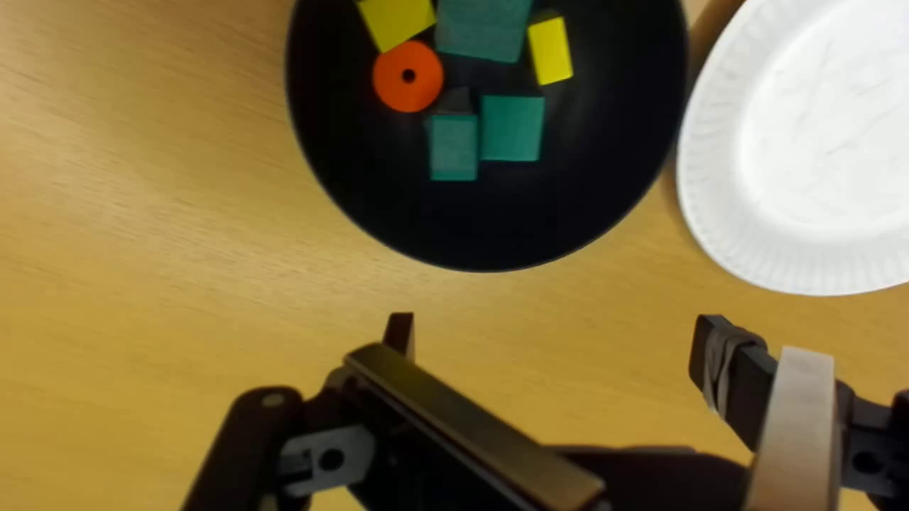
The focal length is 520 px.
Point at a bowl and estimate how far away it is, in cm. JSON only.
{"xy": [497, 227], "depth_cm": 29.2}
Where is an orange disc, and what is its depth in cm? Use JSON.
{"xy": [427, 89], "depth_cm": 27.0}
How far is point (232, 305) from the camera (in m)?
0.37
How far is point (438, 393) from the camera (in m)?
0.10
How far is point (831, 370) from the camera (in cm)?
11.4
